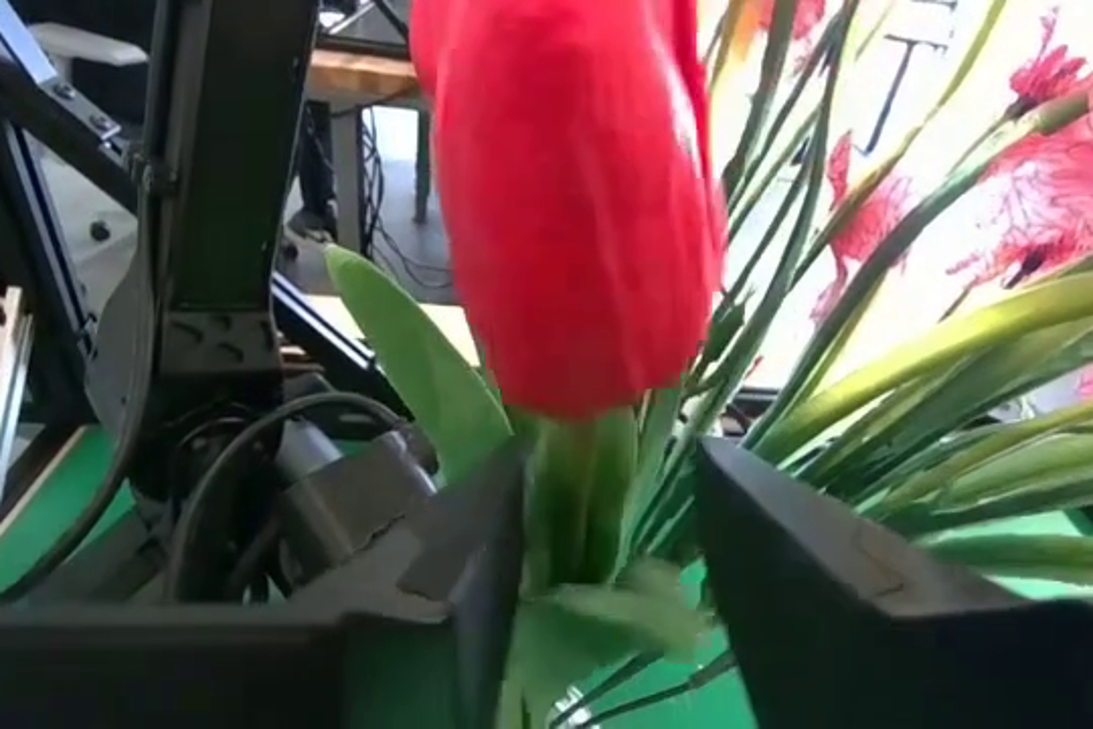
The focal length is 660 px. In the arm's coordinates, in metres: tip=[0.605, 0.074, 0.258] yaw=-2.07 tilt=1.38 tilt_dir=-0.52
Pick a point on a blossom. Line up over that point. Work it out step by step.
Blossom: at (577, 191)
Spot straight below the gripper: (627, 475)
Gap right in the picture ≈ -0.015 m
Gap up in the picture ≈ -0.005 m, after correcting for the viewing angle (in raw pixels, the point is above the landing spot)
Picture right, in the arm's axes = (cos(yaw), sin(yaw)) = (cos(-2.07), sin(-2.07)) = (-0.479, -0.878)
Picture up, in the arm's axes = (-sin(yaw), cos(yaw)) = (0.878, -0.479)
Move = gap right × picture right + gap up × picture up = -0.015 × (-0.479, -0.878) + (-0.005) × (0.878, -0.479) = (0.003, 0.016) m
New position = tip + move = (0.605, 0.074) + (0.003, 0.016) = (0.608, 0.090) m
Distance to move = √(0.003² + 0.016²) = 0.016 m
Already lined up (within 0.02 m)? 0.016 < 0.02, so yes
